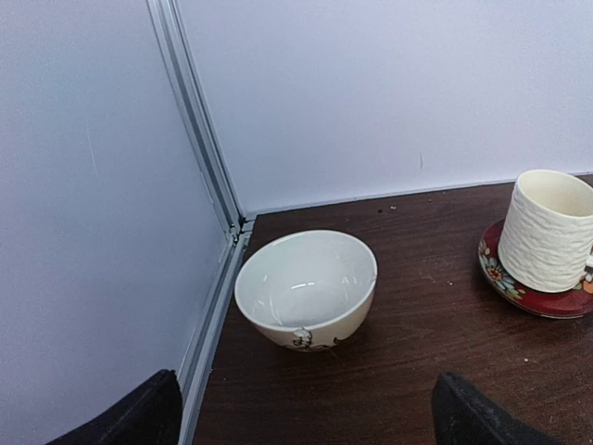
[request] Where along the depth axis is the spot at pixel 307,32, counting from the camera in centimetres? Leave out the unit.
[reply] 35.6
[request] Calculate the distance from the spot at pixel 254,129 to the spot at pixel 283,159. Report lengths in centimetres. Leave out the unit.
[reply] 6.5
[request] What's the camera's distance to the spot at pixel 254,129 in centimetres? Leave out the unit.
[reply] 43.7
[request] What's the distance between the spot at pixel 490,52 and the spot at pixel 449,153 in centimetres? Leave out the unit.
[reply] 17.1
[request] The spot at pixel 503,367 vs the spot at pixel 283,159: is the first one farther from the camera?
[reply] No
[request] What is the true 3D distance from the spot at pixel 503,367 to the spot at pixel 307,32 in centimetres? Leave out the unit.
[reply] 43.3
